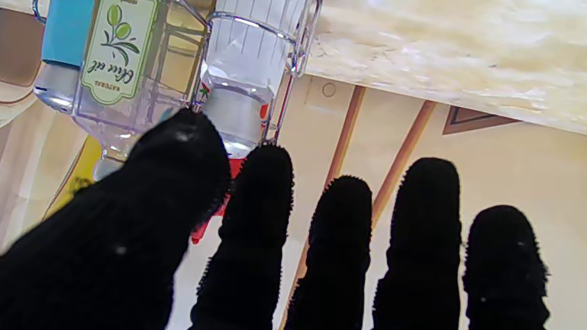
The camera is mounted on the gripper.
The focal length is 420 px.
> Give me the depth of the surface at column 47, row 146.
It's about 46.3 centimetres away.
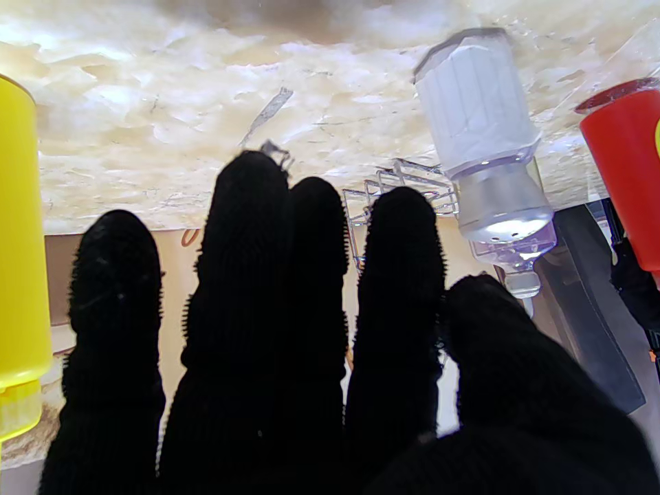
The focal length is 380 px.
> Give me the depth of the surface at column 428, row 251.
It's about 10.1 centimetres away.
